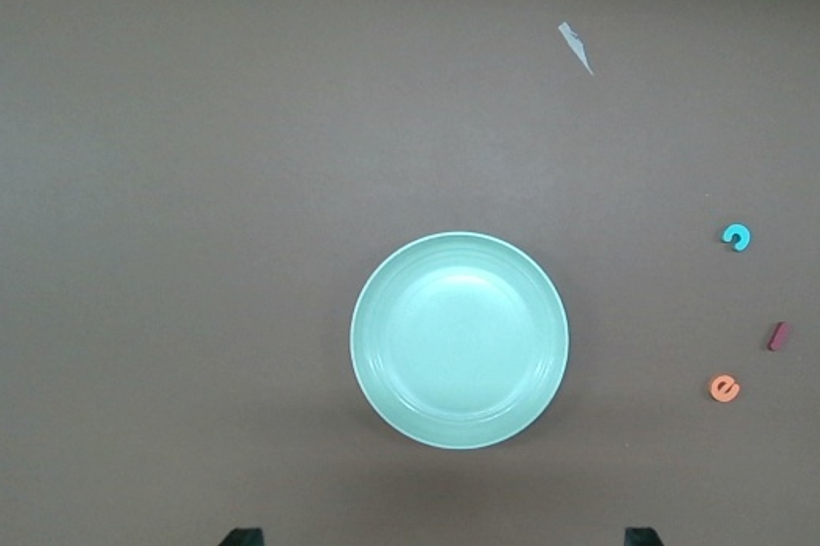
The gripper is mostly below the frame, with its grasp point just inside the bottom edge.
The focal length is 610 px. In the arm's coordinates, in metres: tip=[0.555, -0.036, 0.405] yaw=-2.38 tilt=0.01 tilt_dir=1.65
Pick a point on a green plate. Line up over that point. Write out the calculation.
Green plate: at (460, 339)
Going straight down, the gripper lands at: (476, 337)
Error right in the image ≈ -0.016 m
Error up in the image ≈ -0.002 m
Image right, in the arm's axes = (cos(yaw), sin(yaw)) = (cos(-2.38), sin(-2.38)) = (-0.724, -0.690)
Image up, in the arm's axes = (-sin(yaw), cos(yaw)) = (0.690, -0.724)
Move = error right × image right + error up × image up = -0.016 × (-0.724, -0.690) + (-0.002) × (0.690, -0.724) = (0.010, 0.012) m
New position = tip + move = (0.555, -0.036) + (0.010, 0.012) = (0.565, -0.024) m
Distance to move = √(0.010² + 0.012²) = 0.016 m
Lined up before moving (within 0.02 m)? 0.016 < 0.02, so yes
